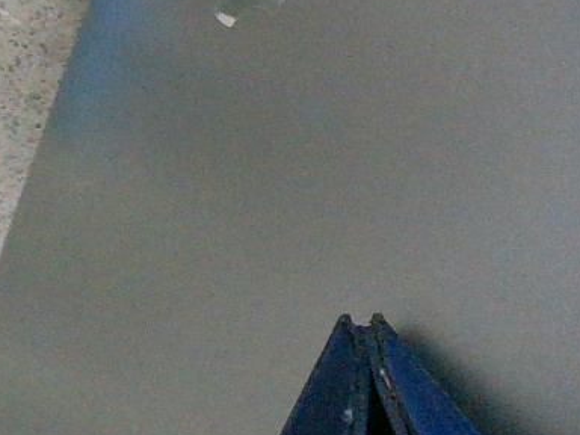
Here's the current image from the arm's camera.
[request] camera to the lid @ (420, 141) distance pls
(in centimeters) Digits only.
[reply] 10.4
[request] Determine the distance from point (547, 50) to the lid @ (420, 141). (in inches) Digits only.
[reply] 1.0
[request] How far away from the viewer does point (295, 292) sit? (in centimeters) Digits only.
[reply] 11.4
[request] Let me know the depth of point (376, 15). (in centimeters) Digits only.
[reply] 11.3
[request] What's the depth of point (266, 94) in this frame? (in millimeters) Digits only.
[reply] 128
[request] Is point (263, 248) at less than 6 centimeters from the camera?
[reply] no
